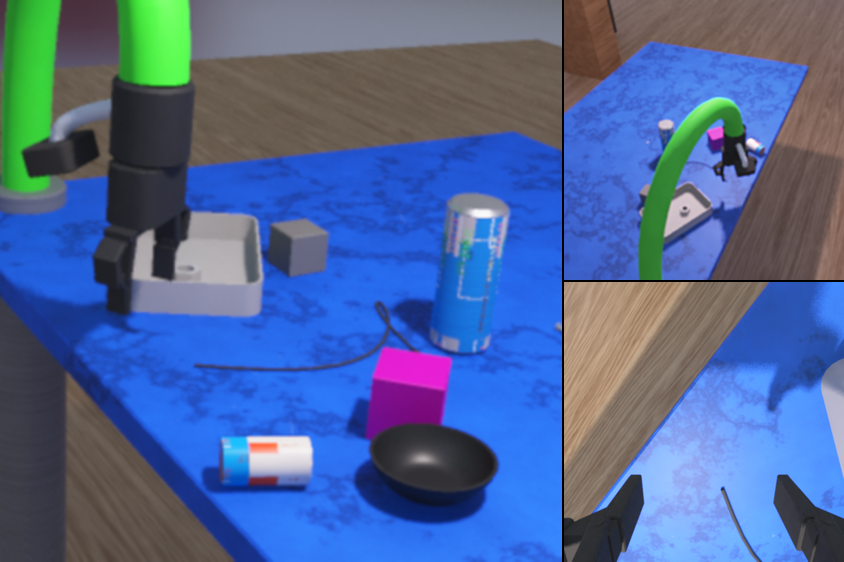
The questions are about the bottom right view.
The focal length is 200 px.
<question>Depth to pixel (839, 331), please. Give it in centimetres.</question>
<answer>approximately 14.4 centimetres</answer>
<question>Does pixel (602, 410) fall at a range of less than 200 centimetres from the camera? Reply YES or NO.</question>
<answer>YES</answer>
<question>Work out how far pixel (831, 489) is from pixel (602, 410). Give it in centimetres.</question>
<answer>approximately 109.5 centimetres</answer>
